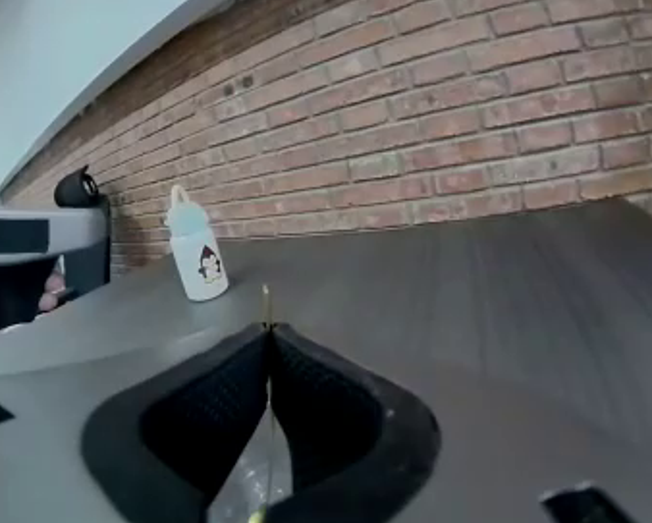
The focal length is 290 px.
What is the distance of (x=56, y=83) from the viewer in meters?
0.767

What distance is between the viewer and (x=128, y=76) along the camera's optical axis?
77.0 centimetres

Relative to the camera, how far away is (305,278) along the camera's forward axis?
543 mm

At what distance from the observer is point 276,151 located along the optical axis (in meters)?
0.701

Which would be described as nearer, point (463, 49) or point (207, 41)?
point (463, 49)

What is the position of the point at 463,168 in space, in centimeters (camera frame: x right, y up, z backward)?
(29.1, 17.8, -56.7)

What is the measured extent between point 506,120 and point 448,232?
0.820 feet

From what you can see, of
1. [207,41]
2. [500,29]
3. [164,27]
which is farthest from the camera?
[207,41]

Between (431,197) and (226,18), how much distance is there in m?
0.706

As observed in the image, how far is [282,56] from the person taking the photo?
1.902 feet

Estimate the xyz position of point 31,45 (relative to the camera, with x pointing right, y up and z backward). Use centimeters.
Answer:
(-150.1, 100.8, -75.0)

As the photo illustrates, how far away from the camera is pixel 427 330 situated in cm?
34.8

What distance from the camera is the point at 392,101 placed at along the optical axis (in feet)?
1.812

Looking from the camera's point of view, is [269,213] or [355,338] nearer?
[355,338]

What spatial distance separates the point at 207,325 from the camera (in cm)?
45.1

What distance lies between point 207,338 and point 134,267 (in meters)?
1.079

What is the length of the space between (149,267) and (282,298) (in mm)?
514

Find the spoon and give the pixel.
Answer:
(255, 522)
